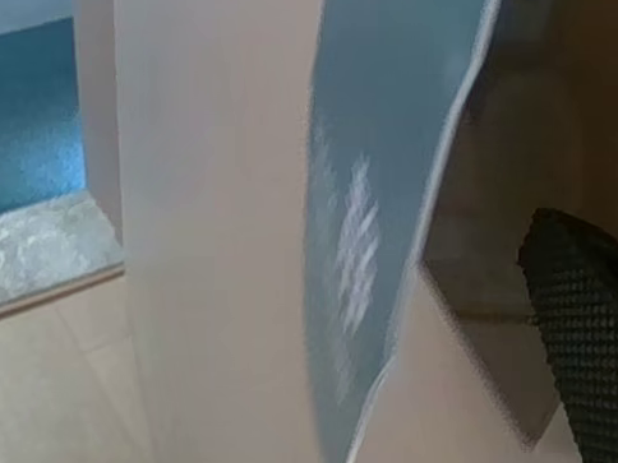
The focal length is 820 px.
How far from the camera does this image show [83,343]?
1.25 m

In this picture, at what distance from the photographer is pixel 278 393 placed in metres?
0.44

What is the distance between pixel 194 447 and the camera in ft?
2.54

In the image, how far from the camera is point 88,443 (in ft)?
3.68

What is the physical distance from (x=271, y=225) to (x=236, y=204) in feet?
0.25

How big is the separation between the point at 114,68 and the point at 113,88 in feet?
0.12

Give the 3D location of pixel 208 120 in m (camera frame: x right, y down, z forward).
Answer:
(-0.067, -0.072, 0.539)

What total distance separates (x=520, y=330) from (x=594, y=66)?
5.5 centimetres

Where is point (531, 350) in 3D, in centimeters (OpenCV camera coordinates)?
(4.2, 2.4, 17.3)

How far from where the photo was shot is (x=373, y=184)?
5.37 inches

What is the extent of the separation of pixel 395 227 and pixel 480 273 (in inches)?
2.64

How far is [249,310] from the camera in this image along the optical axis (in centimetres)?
48.6

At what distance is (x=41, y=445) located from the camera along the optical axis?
3.636 ft

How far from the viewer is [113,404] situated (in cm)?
117.6

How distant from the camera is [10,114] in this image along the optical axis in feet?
5.55

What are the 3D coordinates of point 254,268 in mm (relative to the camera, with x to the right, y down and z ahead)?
(-32, 21, 467)
